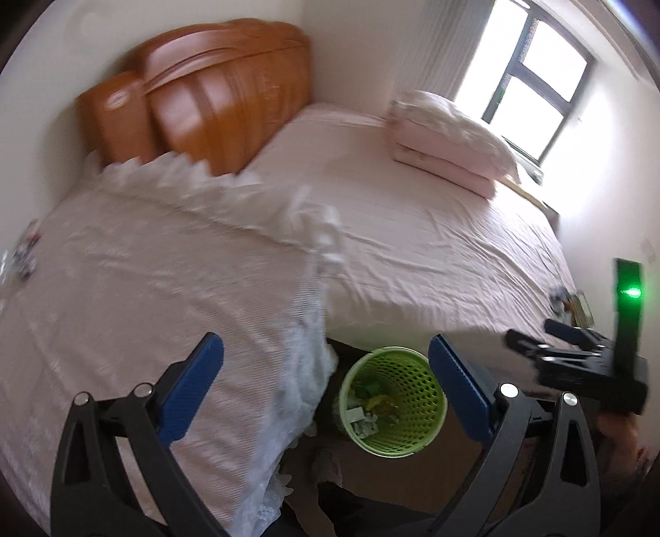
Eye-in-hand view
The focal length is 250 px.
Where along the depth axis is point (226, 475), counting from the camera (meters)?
Approximately 0.158 m.
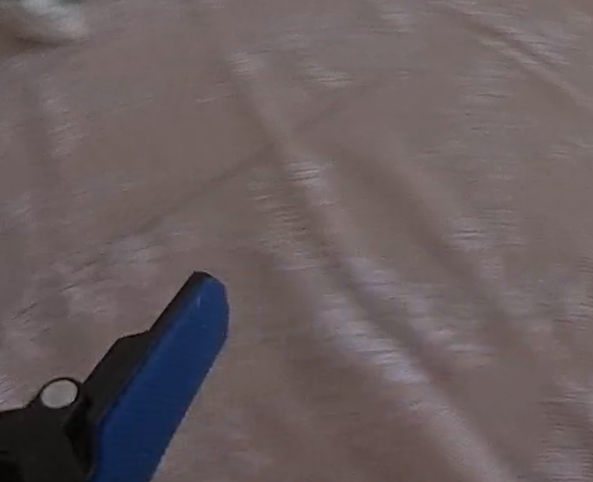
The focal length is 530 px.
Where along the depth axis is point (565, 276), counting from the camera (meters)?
Approximately 0.252 m.
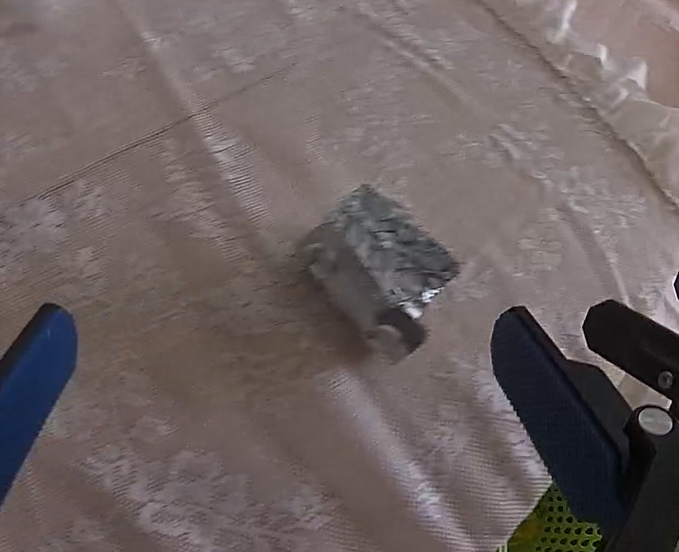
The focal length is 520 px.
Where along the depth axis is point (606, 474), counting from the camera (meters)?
Approximately 0.074 m.
